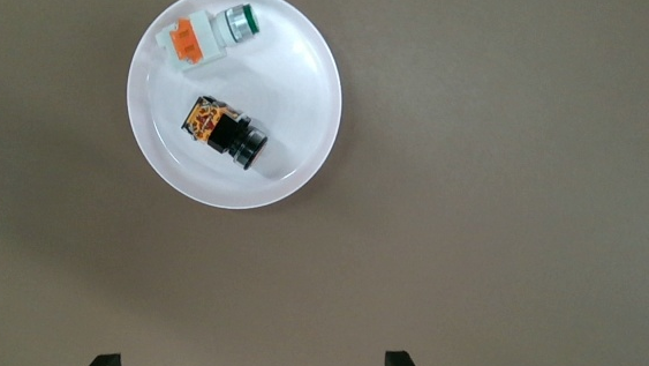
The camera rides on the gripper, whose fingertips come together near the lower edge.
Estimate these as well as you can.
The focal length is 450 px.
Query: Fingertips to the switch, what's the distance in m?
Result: 0.241 m
